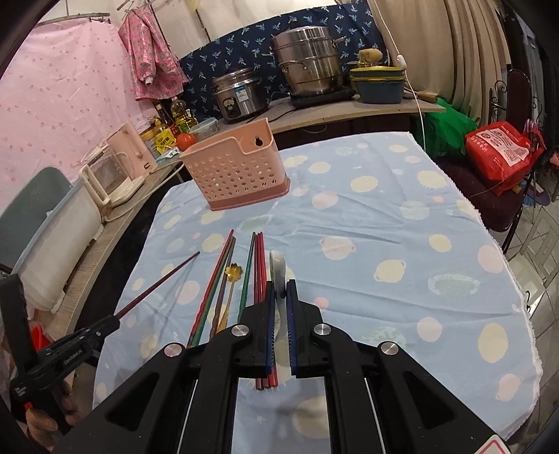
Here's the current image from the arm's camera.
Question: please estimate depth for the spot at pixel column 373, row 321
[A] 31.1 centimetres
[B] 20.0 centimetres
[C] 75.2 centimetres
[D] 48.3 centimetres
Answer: [B]

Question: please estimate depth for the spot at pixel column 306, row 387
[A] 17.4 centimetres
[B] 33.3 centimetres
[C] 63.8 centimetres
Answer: [A]

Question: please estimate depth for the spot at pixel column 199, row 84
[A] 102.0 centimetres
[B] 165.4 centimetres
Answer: [A]

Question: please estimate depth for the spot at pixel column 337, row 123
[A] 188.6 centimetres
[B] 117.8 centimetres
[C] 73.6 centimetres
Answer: [C]

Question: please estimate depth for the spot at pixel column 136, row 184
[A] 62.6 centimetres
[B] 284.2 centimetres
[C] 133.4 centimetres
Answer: [A]

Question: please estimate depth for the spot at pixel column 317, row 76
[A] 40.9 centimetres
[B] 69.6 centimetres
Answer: [B]

